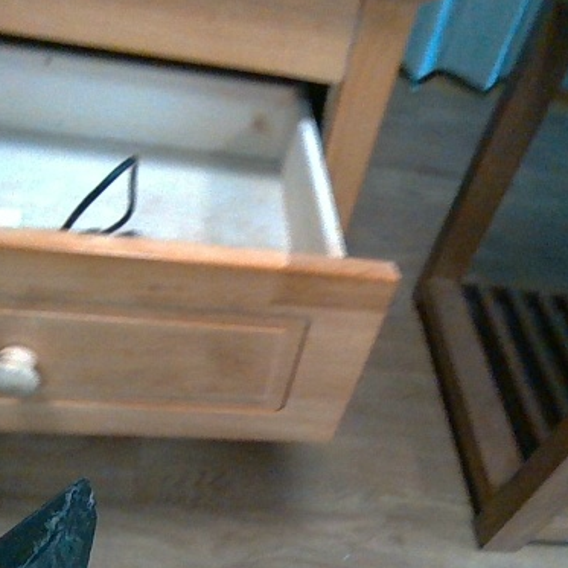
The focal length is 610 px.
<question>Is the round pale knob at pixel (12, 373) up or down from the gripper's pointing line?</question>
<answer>down</answer>
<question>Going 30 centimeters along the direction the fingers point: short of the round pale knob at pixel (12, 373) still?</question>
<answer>no</answer>
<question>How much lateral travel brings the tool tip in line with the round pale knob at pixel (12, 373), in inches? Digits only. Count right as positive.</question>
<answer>-5.5</answer>
